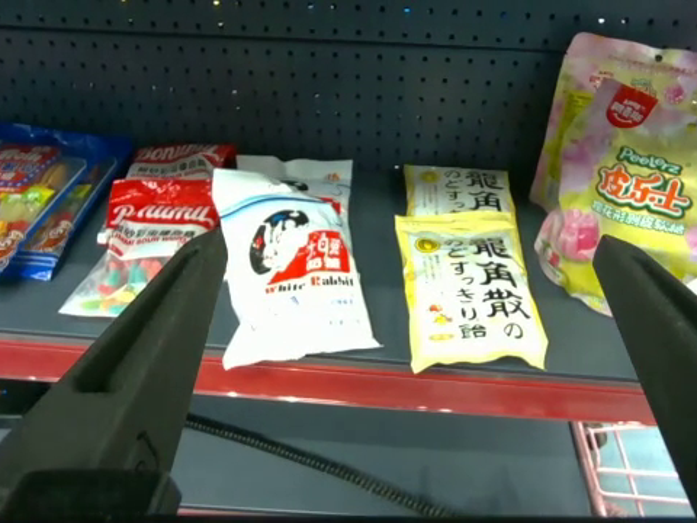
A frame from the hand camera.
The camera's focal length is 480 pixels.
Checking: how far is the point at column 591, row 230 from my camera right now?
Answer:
The depth is 443 millimeters.
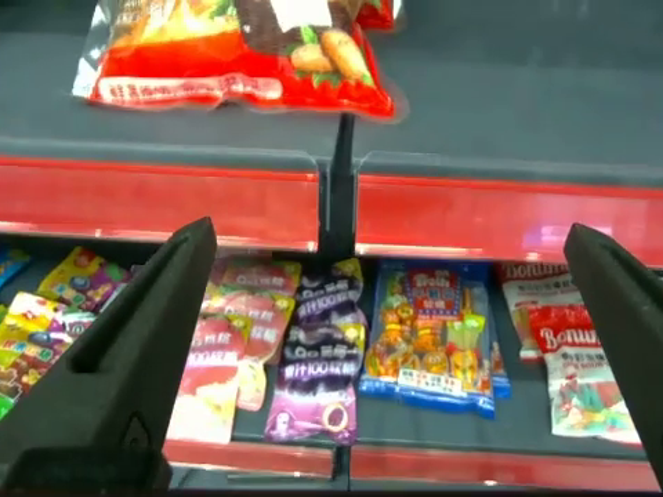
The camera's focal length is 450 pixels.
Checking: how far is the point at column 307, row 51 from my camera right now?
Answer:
The depth is 243 millimeters.
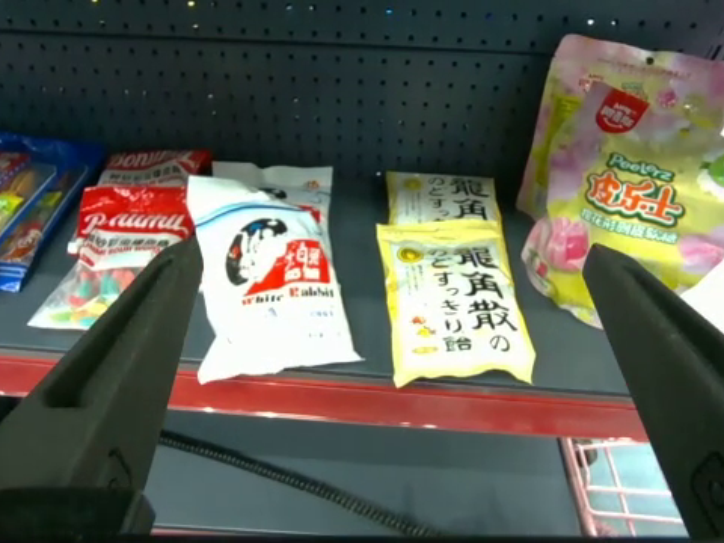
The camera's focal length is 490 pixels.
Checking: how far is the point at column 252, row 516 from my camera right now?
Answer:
The depth is 696 millimeters.
